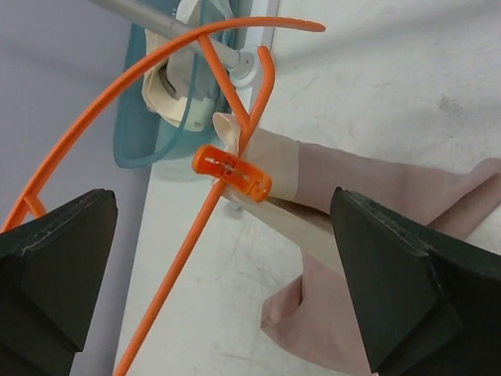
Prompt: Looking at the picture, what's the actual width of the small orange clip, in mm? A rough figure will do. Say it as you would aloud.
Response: fifteen millimetres

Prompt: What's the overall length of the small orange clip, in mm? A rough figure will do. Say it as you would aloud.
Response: forty-four millimetres

